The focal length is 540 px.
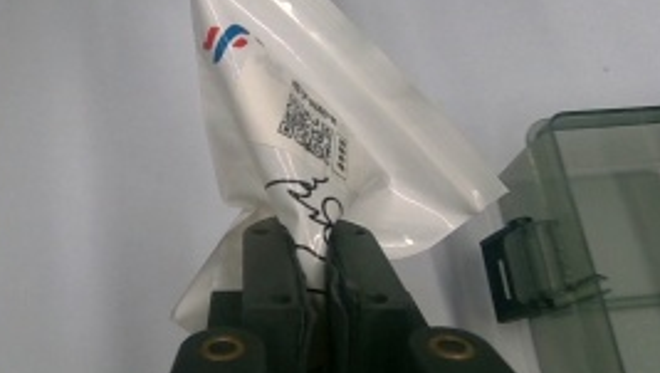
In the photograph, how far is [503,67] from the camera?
218 millimetres

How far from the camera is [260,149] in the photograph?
87mm

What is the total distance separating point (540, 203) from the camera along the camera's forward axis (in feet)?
0.53

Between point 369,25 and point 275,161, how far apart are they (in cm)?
14.6

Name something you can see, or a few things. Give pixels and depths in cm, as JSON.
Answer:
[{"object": "small white plastic bag", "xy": [315, 127], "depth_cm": 9.0}]

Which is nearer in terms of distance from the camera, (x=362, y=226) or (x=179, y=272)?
(x=362, y=226)

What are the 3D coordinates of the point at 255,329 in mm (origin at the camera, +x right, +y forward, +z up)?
(-10, 71, -19)

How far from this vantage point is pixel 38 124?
0.603ft

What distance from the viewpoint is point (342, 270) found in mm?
79

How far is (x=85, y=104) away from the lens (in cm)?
18.9

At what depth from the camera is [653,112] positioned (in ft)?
0.55

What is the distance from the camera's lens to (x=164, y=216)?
0.575ft

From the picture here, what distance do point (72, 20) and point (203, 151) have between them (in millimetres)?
78

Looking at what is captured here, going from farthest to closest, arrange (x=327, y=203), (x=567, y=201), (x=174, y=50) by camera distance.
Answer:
1. (x=174, y=50)
2. (x=567, y=201)
3. (x=327, y=203)

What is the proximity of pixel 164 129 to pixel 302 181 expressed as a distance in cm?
11.6

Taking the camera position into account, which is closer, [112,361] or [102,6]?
[112,361]

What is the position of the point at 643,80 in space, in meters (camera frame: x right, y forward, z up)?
(0.117, 0.223, 0.039)

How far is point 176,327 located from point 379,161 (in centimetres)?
10.2
